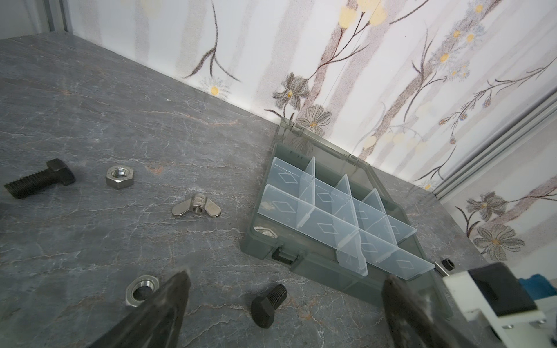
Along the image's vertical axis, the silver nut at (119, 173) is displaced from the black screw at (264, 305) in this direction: up.
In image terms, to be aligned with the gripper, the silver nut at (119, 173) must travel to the right.
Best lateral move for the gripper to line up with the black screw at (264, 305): left.
